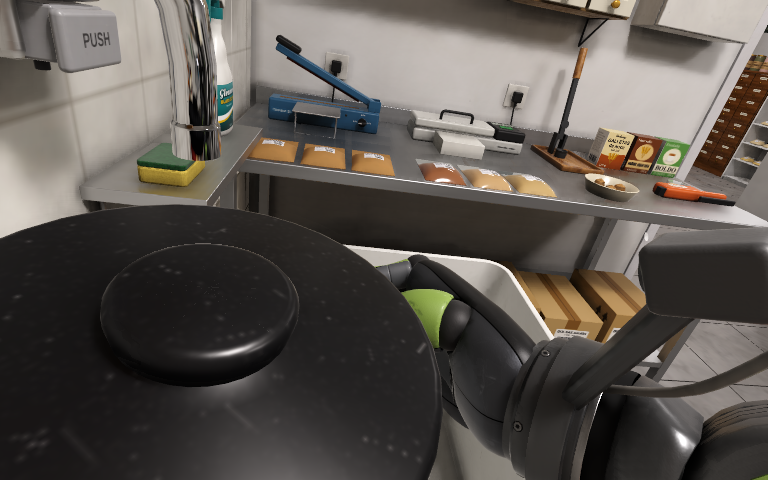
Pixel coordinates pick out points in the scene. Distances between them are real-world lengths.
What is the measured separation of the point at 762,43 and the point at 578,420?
8.562 metres

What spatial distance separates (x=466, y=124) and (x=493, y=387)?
4.350 ft

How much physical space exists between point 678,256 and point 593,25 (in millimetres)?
1754

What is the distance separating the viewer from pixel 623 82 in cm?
159.9

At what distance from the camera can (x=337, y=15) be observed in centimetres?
140.9

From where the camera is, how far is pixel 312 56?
146.4cm

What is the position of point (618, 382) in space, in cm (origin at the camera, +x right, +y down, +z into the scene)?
(8.6, 5.2, 14.9)

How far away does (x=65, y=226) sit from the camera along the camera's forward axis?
0.137m

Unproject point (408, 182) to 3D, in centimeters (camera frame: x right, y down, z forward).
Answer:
(6.1, -14.4, 101.8)

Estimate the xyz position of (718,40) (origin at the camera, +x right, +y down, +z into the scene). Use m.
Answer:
(1.217, -0.726, 1.478)

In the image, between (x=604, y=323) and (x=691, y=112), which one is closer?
(x=604, y=323)

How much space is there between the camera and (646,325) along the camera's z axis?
10.8 cm

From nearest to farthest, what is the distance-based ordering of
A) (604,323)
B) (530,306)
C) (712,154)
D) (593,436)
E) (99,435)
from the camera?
(99,435) < (593,436) < (530,306) < (604,323) < (712,154)

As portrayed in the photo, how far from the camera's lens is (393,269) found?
0.784 feet

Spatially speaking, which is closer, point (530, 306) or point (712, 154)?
point (530, 306)

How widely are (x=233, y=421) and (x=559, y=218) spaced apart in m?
1.970

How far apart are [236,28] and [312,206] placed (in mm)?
730

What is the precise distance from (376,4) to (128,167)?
44.21 inches

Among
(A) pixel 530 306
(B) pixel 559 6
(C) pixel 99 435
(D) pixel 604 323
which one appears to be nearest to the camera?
(C) pixel 99 435

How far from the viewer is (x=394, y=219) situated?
1.803 metres

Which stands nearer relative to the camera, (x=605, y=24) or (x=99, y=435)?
(x=99, y=435)

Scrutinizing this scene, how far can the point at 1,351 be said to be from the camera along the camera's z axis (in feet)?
0.309

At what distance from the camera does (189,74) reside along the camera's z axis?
0.205 metres
